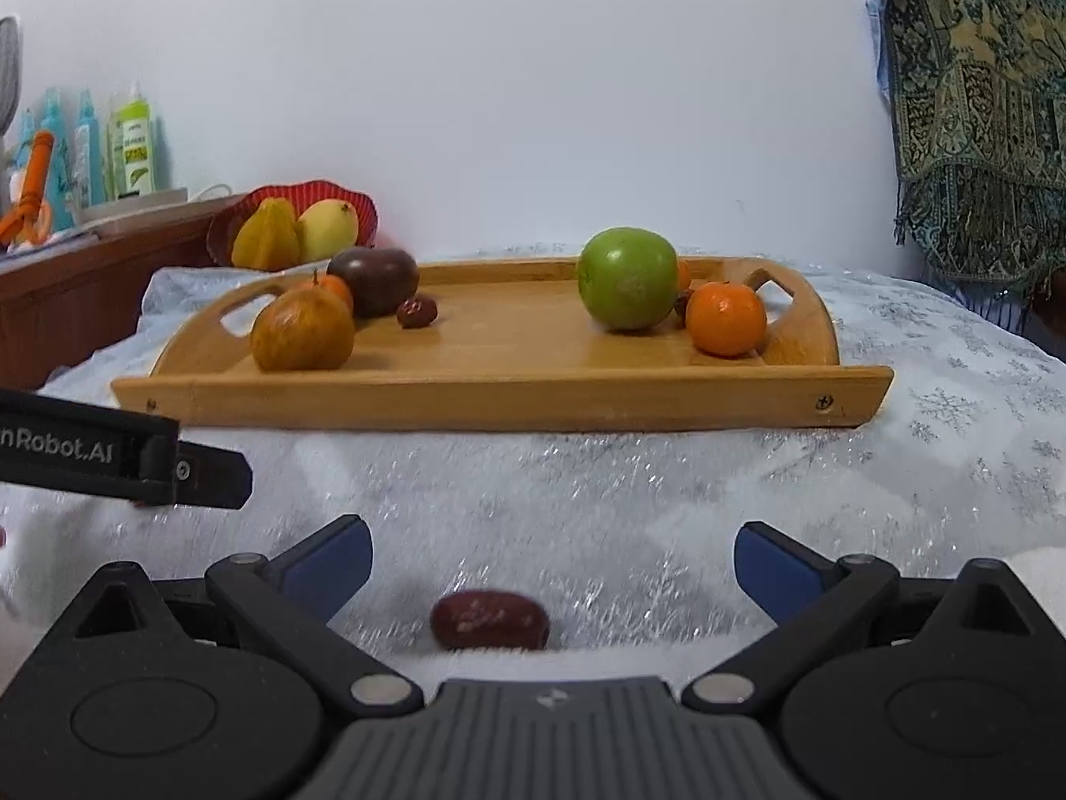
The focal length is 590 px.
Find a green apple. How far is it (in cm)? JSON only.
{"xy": [625, 270], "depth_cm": 30.8}
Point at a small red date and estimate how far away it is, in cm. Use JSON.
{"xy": [472, 619], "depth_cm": 13.9}
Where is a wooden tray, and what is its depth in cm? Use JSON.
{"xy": [520, 342], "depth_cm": 32.5}
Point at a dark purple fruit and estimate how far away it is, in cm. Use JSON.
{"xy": [380, 277], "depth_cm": 37.3}
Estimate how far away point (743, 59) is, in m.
0.660
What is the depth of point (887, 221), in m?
0.712
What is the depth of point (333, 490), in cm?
21.3
